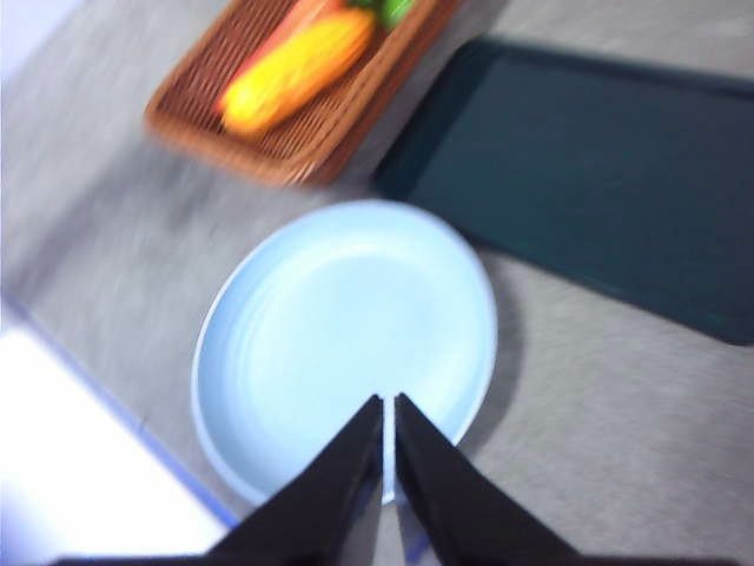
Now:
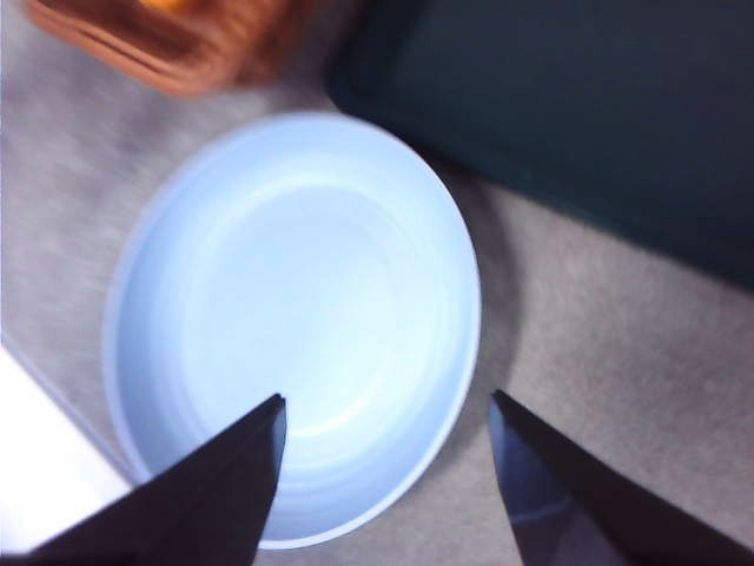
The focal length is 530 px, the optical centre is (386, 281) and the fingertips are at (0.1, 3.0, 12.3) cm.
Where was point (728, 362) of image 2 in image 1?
[673, 373]
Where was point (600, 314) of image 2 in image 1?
[580, 342]
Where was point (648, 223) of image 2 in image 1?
[611, 279]
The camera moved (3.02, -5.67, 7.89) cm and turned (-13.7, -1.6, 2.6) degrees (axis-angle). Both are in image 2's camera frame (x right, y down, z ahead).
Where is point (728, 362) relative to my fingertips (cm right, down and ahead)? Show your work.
Match in image 1: (673, 373)
Lens distortion: small
Corrected for the turn = (673, 373) rotated by (13.7, 1.6, -2.6) degrees = (691, 232)
Disparity in y = 232 - 362 = -130 px
Pixels from centre = 232 - 281 = -49 px
Depth = (focal length * move down - pixels from centre * move ahead) / disparity = (530 * (-5.67) - (-49) * 7.89) / (-130) = (-3005.1 - (-386.61)) / (-130) = -2618.49 / (-130) = 20.1 cm
Right of the camera = (x - centre x) * depth / focal length = (728 - 386) * 20.1 / 530 = 13.0 cm
Down from the camera = (y - centre y) * depth / focal length = (362 - 281) * 20.1 / 530 = 3.1 cm
Offset = (right, down, depth) - fingertips = (13.0, 3.1, 20.1) - (0.1, 3.0, 12.3) = (12.9, 0.1, 7.8) cm
Is that point where the fingertips would close? no
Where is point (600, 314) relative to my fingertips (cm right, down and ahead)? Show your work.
Match in image 1: (580, 342)
Lens distortion: small
Corrected for the turn = (580, 342) rotated by (13.7, 1.6, -2.6) degrees = (597, 205)
Disparity in y = 205 - 314 = -109 px
Pixels from centre = 205 - 281 = -76 px
Depth = (focal length * move down - pixels from centre * move ahead) / disparity = (530 * (-5.67) - (-76) * 7.89) / (-109) = (-3005.1 - (-599.64)) / (-109) = -2405.46 / (-109) = 22.1 cm
Right of the camera = (x - centre x) * depth / focal length = (600 - 386) * 22.1 / 530 = 8.9 cm
Down from the camera = (y - centre y) * depth / focal length = (314 - 281) * 22.1 / 530 = 1.4 cm
Offset = (right, down, depth) - fingertips = (8.9, 1.4, 22.1) - (0.1, 3.0, 12.3) = (8.8, -1.6, 9.8) cm
Is that point where the fingertips would close? no
